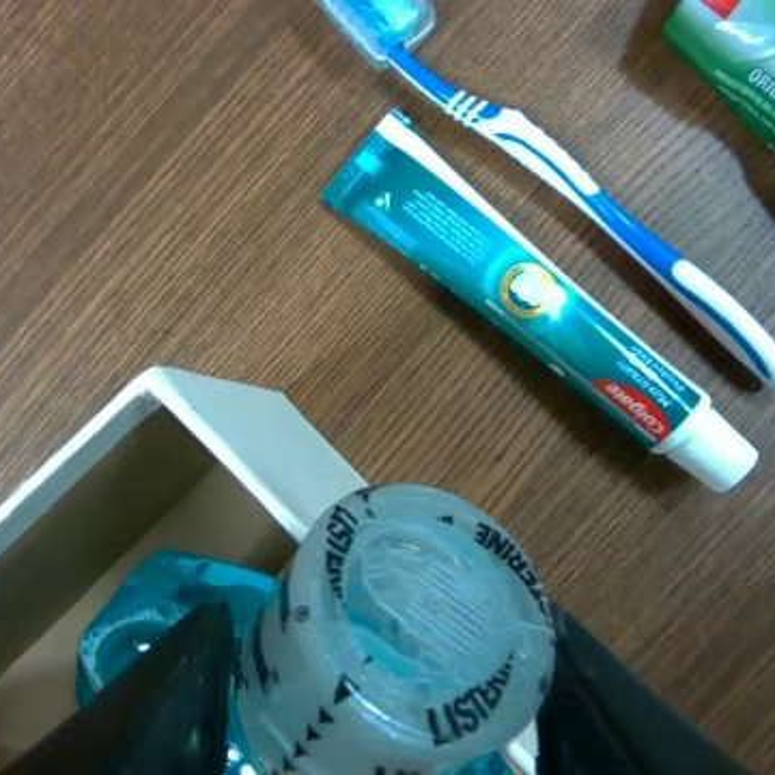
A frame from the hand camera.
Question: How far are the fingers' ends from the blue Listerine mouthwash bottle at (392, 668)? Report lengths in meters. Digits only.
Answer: 0.027

